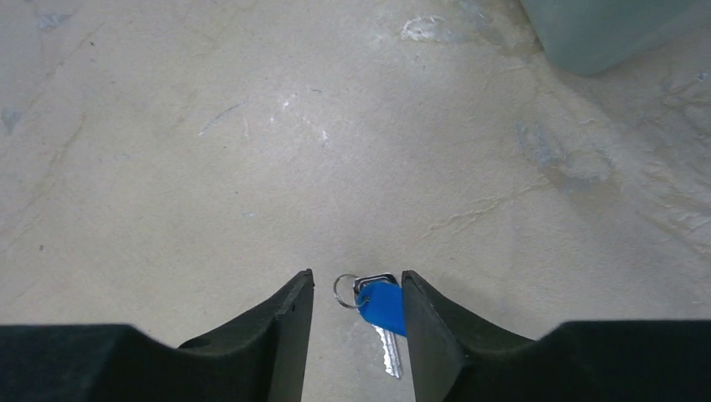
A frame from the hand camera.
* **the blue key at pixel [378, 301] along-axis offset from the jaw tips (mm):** 6
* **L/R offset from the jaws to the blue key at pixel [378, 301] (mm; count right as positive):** +10
